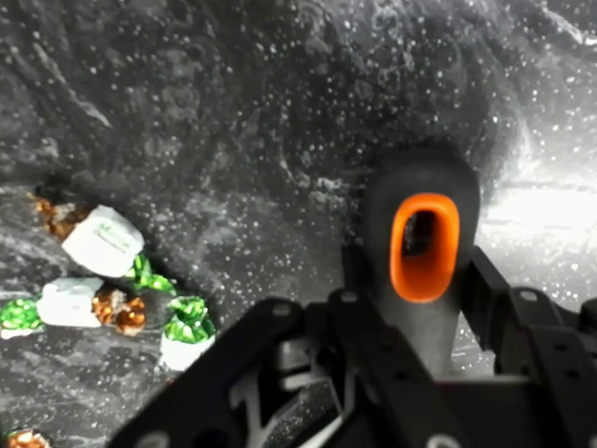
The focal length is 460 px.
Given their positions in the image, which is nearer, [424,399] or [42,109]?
[424,399]

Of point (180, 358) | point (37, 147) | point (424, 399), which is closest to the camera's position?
point (424, 399)

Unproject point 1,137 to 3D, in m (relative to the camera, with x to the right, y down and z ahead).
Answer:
(-0.099, -0.029, 0.159)

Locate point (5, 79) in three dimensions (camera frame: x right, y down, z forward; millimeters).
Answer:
(-91, -45, 149)

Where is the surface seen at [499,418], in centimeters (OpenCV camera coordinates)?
(3.8, 3.6, 8.3)

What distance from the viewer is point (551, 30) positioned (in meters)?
0.129

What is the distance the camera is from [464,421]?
8.2 cm

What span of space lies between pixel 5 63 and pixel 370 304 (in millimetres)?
132

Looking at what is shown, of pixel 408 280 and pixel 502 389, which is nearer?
pixel 502 389

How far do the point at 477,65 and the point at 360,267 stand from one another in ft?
0.236

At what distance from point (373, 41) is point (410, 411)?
0.104m

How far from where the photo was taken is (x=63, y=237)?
160 mm

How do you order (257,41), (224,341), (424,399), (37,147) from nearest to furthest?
(424,399) < (224,341) < (257,41) < (37,147)

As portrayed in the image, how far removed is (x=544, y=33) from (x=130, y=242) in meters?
0.149

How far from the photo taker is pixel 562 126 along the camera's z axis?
143 mm

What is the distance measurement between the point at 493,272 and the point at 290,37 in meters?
0.095

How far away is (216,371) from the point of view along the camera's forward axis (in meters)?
0.097

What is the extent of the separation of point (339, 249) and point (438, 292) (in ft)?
0.143

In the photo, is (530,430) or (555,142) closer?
(530,430)

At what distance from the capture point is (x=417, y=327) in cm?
15.1

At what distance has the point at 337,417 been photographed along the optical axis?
0.216 m

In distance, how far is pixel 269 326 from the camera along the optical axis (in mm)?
112

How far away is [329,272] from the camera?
0.178 m
